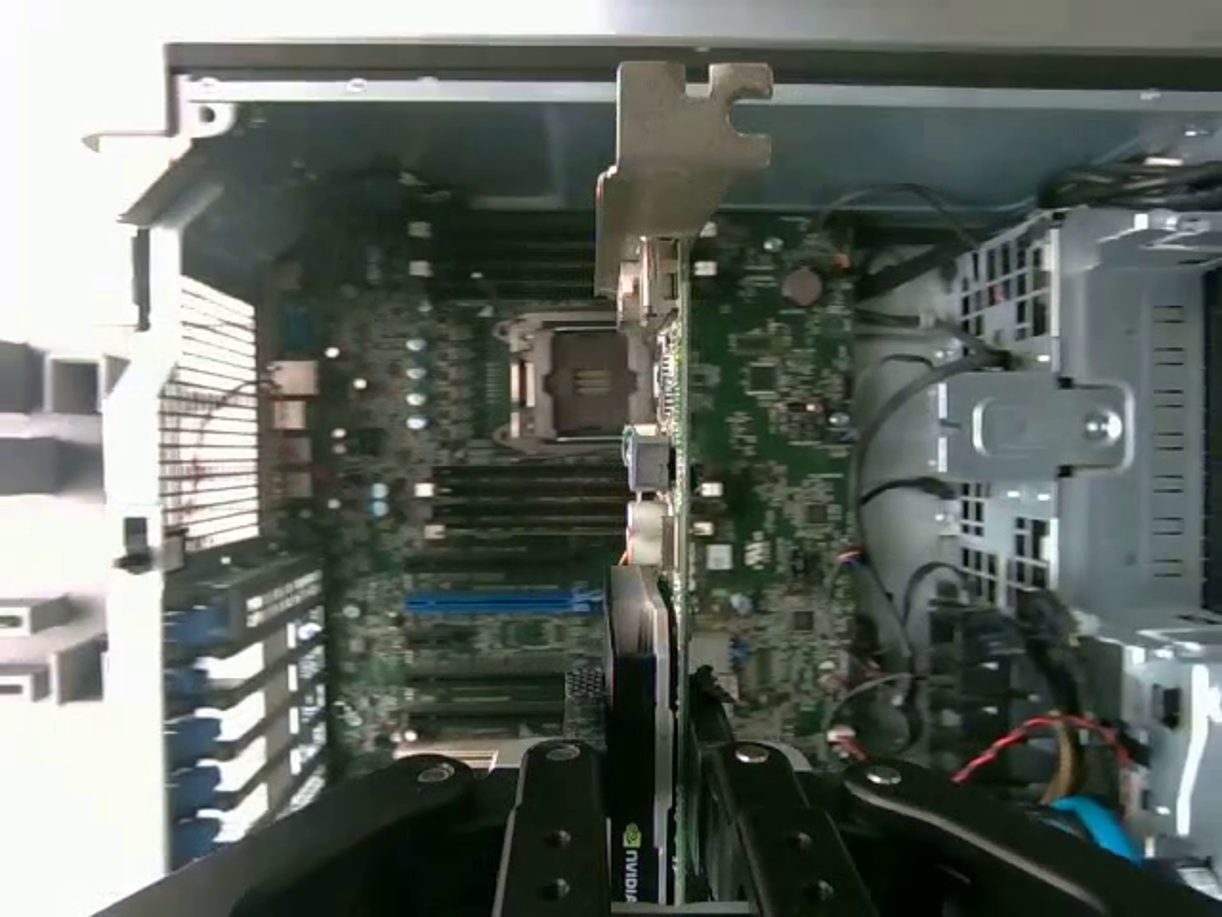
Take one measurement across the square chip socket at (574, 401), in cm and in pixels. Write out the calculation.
True span ≈ 7.4 cm
Opposite edges: (574, 312), (574, 451)
Apparent span = 451 - 312 = 139 px
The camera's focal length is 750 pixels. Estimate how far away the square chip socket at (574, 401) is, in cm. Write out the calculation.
Distance = focal length * true span / apparent span = 750 * 7.4 / 139 = 39.9 cm
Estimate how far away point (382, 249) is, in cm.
39.7
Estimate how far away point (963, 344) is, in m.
0.414
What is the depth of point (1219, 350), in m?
0.331
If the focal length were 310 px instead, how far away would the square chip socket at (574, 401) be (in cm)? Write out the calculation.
Distance = focal length * true span / apparent span = 310 * 7.4 / 139 = 16.5 cm
